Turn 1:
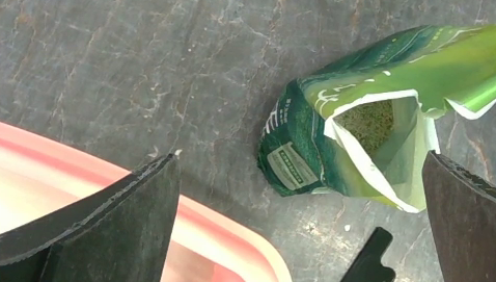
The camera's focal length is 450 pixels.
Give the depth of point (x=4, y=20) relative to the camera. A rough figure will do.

49 cm

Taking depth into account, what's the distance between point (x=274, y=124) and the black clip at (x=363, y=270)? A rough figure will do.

19 cm

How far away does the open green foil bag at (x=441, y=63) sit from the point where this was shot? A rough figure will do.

32 cm

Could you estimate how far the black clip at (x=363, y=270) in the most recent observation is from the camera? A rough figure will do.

49 cm

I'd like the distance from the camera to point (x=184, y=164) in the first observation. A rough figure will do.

49 cm

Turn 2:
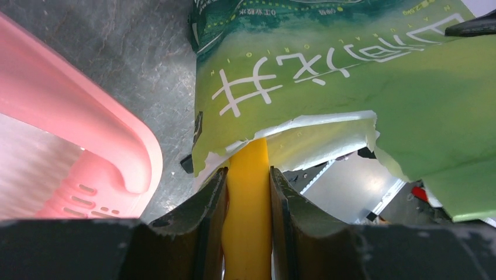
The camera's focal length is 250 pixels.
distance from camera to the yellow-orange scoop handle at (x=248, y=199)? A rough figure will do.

12 cm

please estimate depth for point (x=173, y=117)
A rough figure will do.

32 cm

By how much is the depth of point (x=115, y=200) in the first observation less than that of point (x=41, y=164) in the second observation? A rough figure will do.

15 cm

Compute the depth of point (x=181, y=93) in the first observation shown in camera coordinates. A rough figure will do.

51 cm

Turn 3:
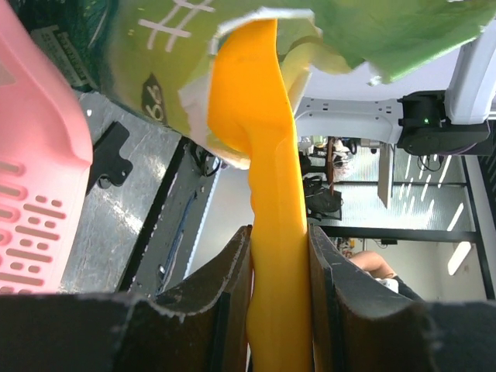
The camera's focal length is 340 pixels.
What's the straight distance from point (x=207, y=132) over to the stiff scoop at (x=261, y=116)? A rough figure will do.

3 cm

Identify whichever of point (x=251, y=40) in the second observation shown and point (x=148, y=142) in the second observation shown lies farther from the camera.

point (x=148, y=142) in the second observation shown

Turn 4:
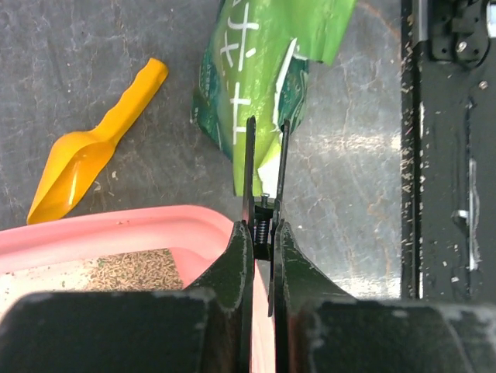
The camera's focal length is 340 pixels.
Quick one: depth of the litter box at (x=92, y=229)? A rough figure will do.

31 cm

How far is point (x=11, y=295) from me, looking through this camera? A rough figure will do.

41 cm

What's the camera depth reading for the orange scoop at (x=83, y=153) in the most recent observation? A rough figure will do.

37 cm

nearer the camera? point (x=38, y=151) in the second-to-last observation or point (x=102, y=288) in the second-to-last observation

point (x=38, y=151) in the second-to-last observation

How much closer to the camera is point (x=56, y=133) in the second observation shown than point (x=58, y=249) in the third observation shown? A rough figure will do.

6 cm

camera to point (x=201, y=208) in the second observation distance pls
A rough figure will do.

9 cm

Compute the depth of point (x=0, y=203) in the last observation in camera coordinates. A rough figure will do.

42 cm

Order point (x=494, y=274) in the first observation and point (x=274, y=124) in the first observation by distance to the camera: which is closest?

point (x=494, y=274) in the first observation

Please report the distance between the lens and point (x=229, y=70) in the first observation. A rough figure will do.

52 cm

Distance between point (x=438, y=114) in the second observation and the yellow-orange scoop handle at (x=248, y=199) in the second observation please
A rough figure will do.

11 cm

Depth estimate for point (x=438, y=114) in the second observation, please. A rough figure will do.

14 cm

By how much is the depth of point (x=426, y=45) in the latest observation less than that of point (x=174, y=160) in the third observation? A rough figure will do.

13 cm

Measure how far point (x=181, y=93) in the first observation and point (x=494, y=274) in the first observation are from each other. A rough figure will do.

44 cm

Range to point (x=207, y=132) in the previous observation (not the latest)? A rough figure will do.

17 cm

